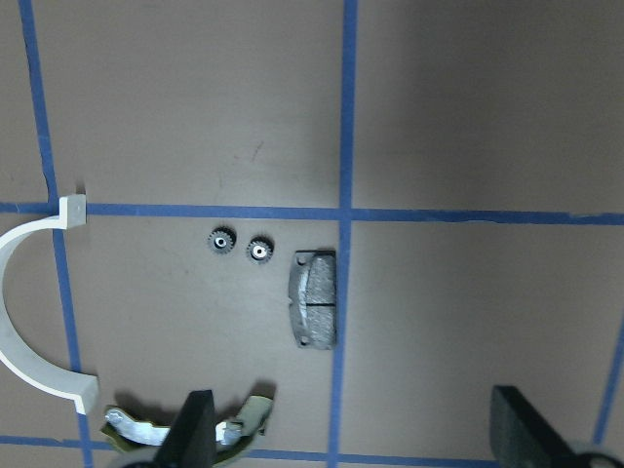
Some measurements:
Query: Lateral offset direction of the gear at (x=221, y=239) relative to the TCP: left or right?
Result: Left.
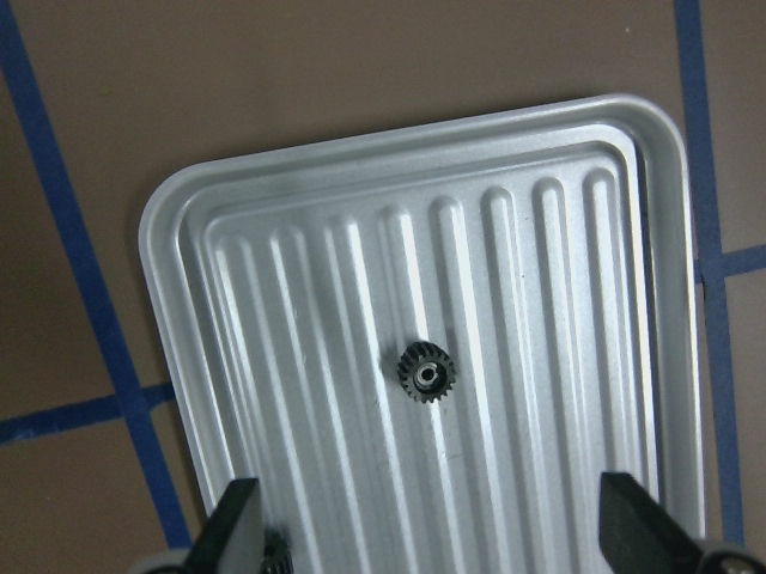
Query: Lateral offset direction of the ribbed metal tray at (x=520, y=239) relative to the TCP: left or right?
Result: Right.
